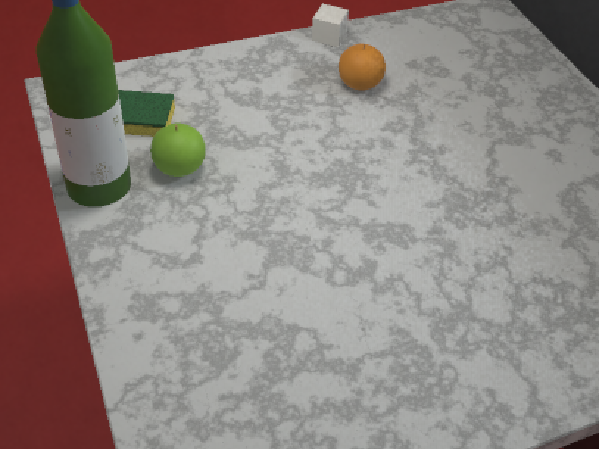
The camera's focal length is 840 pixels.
(1) Which is closest to the camera between the block located at x=330, y=25 and the bottle located at x=83, y=102?
Solution: bottle
(2) the camera and the surface at x=378, y=81 less than 2 feet apart? (yes/no)
Solution: No.
(3) Less than 2 feet from the camera: is that where the surface at x=349, y=83 is? (yes/no)
Solution: No.
